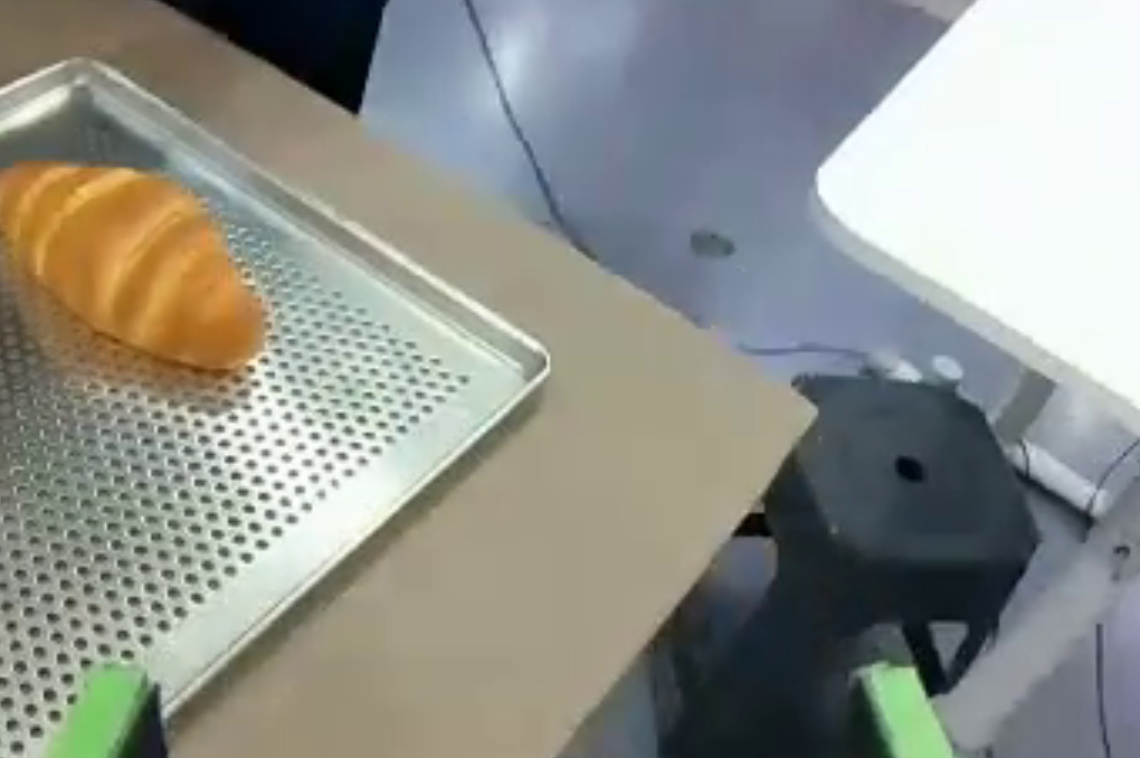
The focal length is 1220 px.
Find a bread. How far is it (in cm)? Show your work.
Pixel: (119, 243)
Opposite edges: (77, 314), (193, 198)
Apparent size = sqrt((193 - 77)**2 + (314 - 198)**2) = 164 px
Physical size ~ 6.6 cm
Distance = focal length * physical size / apparent size = 1220 * 6.6 / 164 = 49.1 cm
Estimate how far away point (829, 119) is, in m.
2.588
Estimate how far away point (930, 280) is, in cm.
63.8
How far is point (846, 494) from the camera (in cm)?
116.1
